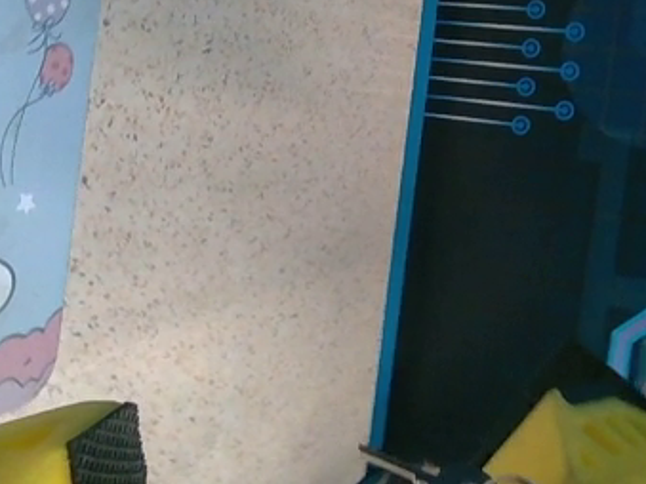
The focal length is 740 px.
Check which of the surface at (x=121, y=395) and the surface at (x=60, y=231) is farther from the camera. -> The surface at (x=121, y=395)
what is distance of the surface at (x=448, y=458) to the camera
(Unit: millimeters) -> 758 mm
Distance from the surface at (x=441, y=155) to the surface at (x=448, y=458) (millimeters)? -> 303 mm
